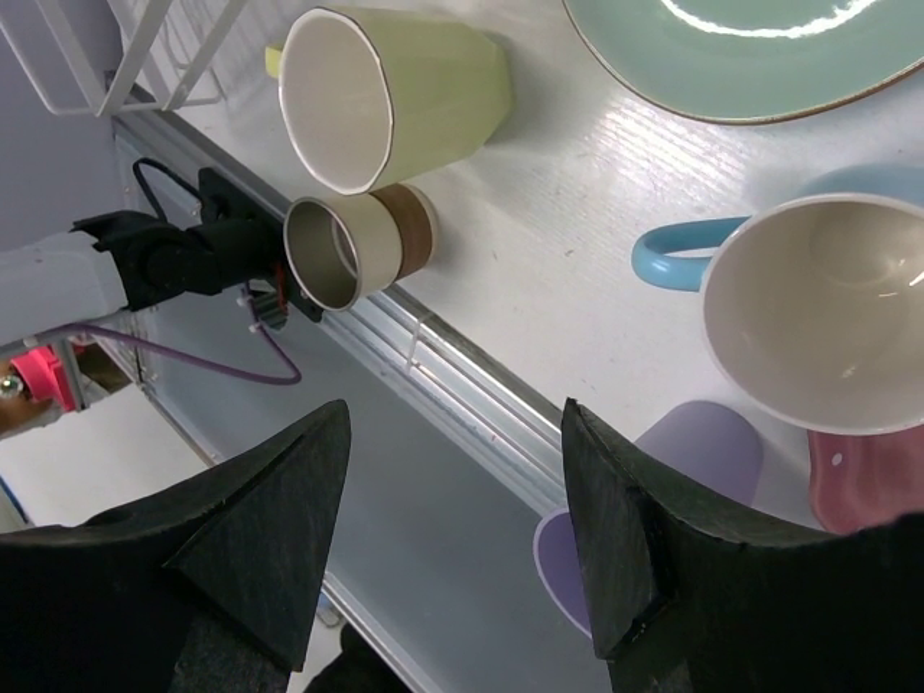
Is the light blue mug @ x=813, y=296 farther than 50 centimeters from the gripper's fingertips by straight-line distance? no
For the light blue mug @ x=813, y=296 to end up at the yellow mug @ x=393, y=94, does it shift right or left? left
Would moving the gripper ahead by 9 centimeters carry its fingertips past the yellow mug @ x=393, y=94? no
